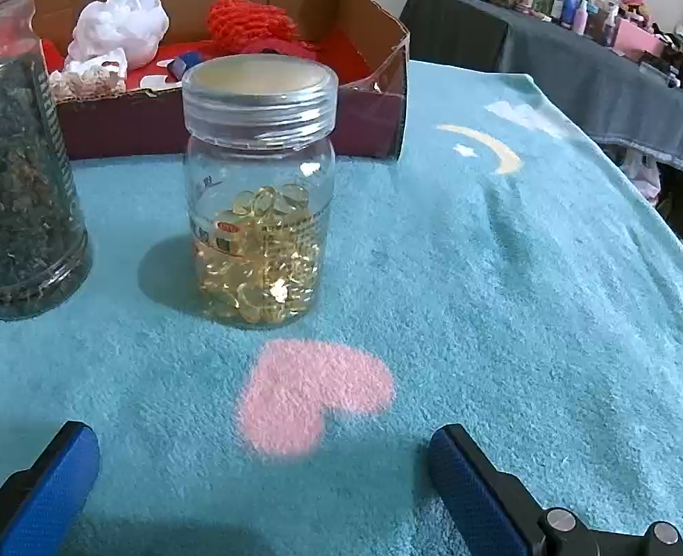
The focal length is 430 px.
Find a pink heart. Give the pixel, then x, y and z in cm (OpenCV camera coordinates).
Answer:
[310, 397], at (-0.8, 3.5, 12.1)

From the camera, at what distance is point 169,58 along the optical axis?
13.16 inches

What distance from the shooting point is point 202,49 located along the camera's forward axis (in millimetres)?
360

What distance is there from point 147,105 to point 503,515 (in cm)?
21.0

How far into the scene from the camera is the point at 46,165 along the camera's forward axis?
10.8 cm

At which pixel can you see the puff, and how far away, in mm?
(119, 26), 270 mm

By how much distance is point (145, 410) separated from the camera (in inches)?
4.29

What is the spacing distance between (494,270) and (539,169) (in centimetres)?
12.9

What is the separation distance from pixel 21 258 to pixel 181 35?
1.190ft

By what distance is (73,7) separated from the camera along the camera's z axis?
32.0 cm

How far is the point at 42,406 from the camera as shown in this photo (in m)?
0.10

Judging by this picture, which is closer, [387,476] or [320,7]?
[387,476]

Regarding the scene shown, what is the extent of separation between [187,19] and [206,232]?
36.7 centimetres

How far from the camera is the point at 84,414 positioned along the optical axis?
104 mm

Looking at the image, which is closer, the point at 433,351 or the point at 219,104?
the point at 219,104

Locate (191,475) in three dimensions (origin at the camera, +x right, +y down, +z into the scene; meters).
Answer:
(-0.038, 0.052, 0.098)

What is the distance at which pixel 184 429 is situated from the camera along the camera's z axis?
0.11 meters

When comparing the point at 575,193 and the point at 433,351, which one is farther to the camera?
the point at 575,193

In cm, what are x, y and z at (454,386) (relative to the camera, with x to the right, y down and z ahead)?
(3.7, 3.4, 13.0)
